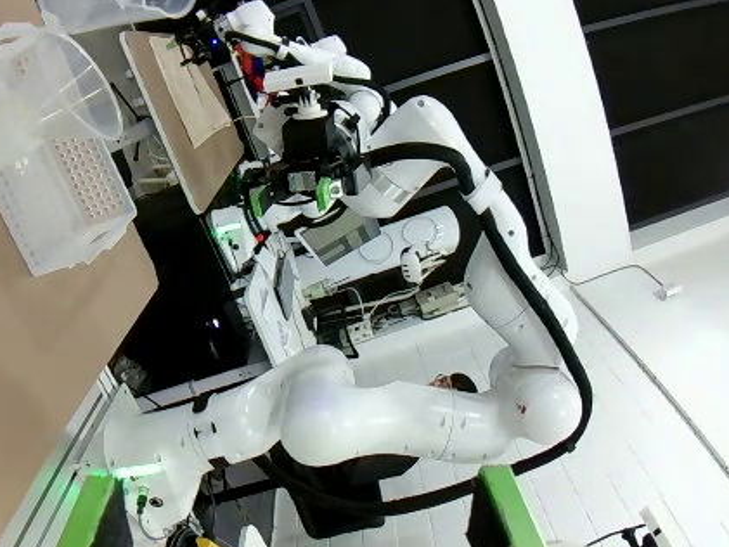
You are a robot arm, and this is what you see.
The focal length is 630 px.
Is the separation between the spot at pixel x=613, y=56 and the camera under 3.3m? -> No
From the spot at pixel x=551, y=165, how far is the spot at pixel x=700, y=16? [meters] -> Estimated: 1.92m.
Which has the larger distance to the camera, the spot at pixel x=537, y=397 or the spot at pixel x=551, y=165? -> Looks like the spot at pixel x=551, y=165.
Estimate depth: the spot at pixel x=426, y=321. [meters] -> 5.20m, roughly.
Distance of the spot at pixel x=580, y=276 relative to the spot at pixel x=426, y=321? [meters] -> My estimate is 1.38m.
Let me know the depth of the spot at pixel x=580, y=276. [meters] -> Its depth is about 5.12m.
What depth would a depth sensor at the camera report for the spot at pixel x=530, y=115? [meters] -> Depth: 4.70m.
